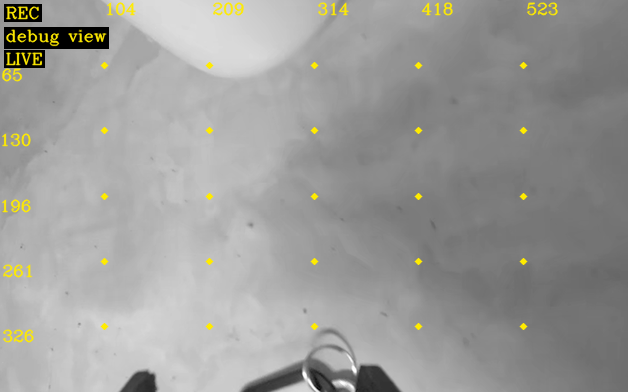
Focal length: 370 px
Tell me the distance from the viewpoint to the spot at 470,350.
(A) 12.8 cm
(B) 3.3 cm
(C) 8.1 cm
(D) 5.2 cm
(A)
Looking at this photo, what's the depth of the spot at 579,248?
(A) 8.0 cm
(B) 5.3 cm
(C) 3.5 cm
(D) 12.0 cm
(D)
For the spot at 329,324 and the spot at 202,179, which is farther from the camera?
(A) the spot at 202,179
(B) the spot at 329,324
(A)
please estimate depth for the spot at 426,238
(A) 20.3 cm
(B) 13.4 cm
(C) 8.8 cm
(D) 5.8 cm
(B)
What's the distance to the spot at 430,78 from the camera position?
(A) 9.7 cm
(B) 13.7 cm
(B)
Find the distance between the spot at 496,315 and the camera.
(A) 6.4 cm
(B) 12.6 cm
(B)
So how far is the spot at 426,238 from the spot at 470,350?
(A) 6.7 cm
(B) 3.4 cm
(B)
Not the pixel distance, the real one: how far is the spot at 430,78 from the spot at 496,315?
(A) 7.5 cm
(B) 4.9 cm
(A)
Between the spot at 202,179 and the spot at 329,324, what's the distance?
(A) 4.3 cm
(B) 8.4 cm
(B)
